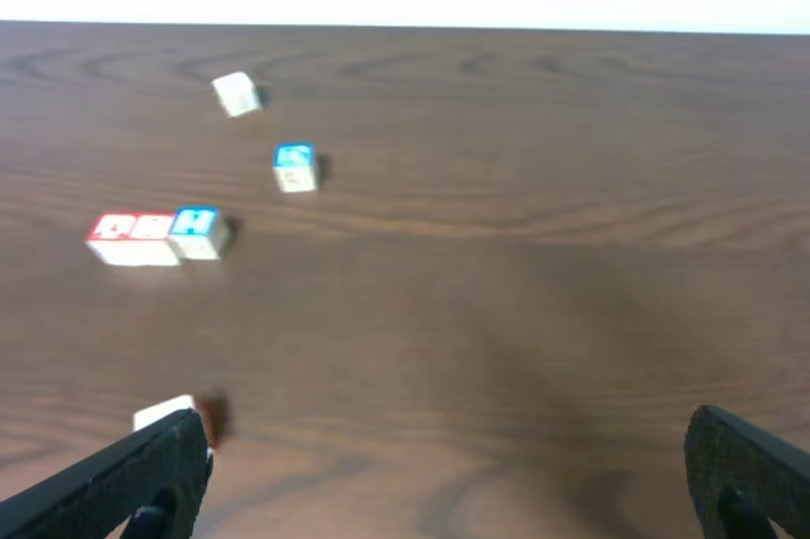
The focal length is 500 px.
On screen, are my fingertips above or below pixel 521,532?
The fingertips appear above pixel 521,532 in the picture.
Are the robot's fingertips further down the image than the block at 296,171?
Yes.
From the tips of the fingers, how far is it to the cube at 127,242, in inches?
roughly 14.7 inches
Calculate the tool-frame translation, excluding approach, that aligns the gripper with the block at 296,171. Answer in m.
It's 0.125 meters to the left and 0.032 meters down in the gripper's frame.
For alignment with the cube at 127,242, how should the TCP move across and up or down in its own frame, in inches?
To line the gripper up with the cube at 127,242 in its own frame, it should move 9.5 inches to the left and 2.7 inches down.
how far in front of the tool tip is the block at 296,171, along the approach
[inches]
The block at 296,171 is 13.7 inches ahead.
